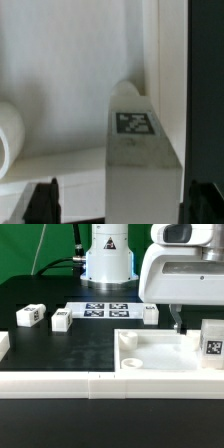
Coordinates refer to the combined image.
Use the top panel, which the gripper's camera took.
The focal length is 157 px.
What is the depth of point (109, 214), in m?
0.069
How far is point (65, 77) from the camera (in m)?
0.149
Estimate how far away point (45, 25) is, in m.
0.142
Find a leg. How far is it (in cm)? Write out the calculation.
Location: (140, 150)
Endpoints: (107, 159), (178, 159)
Apparent size = 178 − 107 = 71 px
Actual size ≈ 3.1 cm
Depth = focal length × actual size ÷ apparent size = 157 × 3.1 ÷ 71 = 6.9 cm
